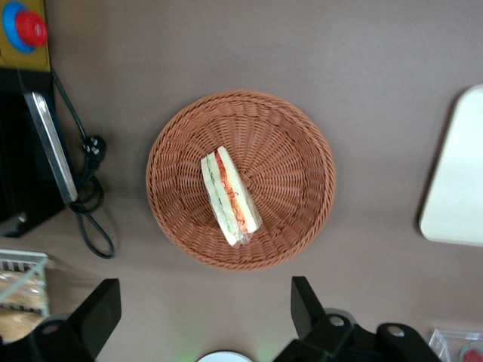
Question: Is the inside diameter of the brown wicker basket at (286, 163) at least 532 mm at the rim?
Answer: Nope.

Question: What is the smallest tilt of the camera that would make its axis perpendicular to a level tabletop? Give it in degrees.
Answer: 17

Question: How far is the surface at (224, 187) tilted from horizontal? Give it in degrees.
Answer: 43

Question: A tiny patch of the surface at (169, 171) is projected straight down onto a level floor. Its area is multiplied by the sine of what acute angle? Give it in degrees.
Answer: 33

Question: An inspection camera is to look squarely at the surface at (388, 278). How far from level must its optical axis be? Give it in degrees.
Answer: 90

